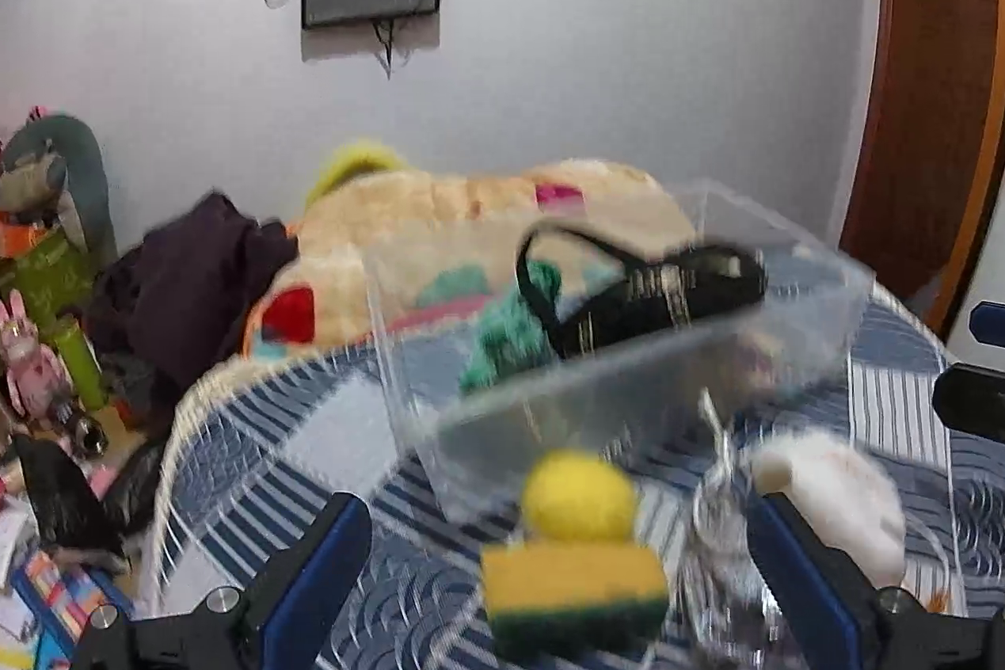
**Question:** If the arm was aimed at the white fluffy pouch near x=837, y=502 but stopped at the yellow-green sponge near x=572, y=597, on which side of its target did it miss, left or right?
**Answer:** left

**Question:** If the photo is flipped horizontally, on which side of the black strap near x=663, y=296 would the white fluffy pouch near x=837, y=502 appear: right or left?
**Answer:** left

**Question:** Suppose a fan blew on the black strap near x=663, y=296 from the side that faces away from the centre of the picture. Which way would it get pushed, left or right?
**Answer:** left

